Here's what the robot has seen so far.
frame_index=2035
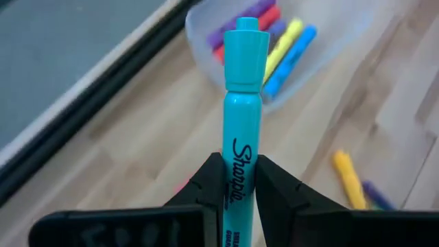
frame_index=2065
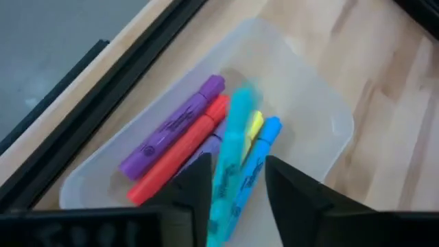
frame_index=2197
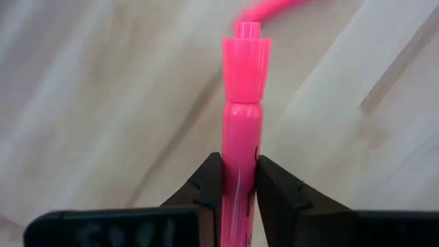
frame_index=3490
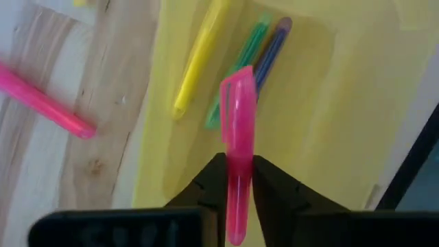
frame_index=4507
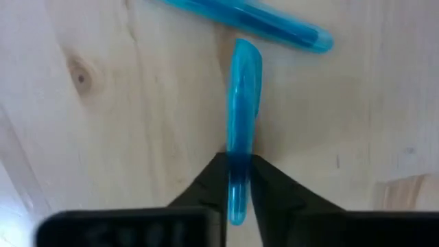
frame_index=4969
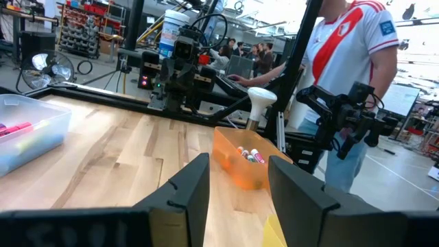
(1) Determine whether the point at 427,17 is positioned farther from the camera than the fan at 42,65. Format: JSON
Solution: {"result": true}
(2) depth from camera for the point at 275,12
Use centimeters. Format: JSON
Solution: {"result_cm": 357.4}
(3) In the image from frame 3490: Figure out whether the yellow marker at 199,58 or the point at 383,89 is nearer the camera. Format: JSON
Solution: {"result": "yellow marker at 199,58"}
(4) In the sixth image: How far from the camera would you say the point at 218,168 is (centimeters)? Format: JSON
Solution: {"result_cm": 48.5}
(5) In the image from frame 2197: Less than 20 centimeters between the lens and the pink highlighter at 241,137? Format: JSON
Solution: {"result": true}
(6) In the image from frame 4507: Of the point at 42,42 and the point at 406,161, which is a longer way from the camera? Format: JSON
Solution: {"result": "point at 406,161"}
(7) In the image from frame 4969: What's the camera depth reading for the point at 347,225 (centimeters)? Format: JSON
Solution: {"result_cm": 5.2}
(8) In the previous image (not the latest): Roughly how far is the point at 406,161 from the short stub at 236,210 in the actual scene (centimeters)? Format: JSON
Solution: {"result_cm": 9.4}
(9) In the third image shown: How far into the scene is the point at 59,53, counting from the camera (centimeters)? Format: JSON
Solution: {"result_cm": 12.5}
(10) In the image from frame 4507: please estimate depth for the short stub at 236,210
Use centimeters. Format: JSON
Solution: {"result_cm": 10.6}
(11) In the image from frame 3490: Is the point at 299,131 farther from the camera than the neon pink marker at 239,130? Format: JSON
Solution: {"result": true}
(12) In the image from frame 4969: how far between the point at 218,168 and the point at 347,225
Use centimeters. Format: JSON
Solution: {"result_cm": 44.0}
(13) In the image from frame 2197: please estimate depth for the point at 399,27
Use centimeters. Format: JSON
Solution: {"result_cm": 14.8}
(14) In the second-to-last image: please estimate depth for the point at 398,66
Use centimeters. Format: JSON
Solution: {"result_cm": 10.4}
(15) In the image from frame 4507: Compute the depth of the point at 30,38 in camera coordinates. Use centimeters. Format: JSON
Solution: {"result_cm": 8.9}
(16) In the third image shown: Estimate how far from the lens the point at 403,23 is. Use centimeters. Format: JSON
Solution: {"result_cm": 14.8}
